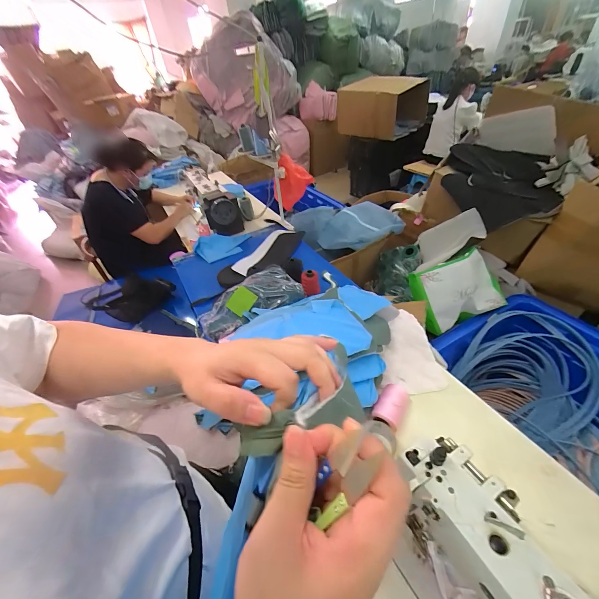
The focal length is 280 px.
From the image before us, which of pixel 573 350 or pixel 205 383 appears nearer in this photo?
pixel 205 383

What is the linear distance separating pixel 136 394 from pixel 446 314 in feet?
3.625

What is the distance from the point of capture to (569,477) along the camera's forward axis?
586 millimetres

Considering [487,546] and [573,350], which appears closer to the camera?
[487,546]

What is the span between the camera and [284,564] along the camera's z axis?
155mm

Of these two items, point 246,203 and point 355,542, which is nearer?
point 355,542

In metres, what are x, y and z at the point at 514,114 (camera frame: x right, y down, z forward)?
(0.998, -0.856, 1.319)

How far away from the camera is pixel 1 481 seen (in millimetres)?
182

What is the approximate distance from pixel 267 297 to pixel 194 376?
25.66 inches

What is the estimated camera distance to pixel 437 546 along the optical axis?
51.3 cm

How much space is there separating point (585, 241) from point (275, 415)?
54.58 inches

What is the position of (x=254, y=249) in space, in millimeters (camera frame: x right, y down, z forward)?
(-201, -222, 1263)

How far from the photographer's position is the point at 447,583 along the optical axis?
1.546ft

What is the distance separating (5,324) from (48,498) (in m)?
0.178

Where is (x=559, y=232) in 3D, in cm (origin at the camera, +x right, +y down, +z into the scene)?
(100.2, -25.8, 109.5)

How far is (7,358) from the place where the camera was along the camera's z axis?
0.281m

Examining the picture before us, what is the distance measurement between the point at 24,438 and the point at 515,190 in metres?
1.582

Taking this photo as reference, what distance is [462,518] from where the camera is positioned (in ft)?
1.258

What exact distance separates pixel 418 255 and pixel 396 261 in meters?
0.096

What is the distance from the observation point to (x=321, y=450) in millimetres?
191

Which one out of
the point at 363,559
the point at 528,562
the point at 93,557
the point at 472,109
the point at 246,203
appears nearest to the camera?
the point at 363,559

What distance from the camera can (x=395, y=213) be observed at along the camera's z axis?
156.5 centimetres

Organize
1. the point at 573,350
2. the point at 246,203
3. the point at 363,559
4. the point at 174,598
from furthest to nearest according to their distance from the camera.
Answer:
the point at 246,203 → the point at 573,350 → the point at 174,598 → the point at 363,559
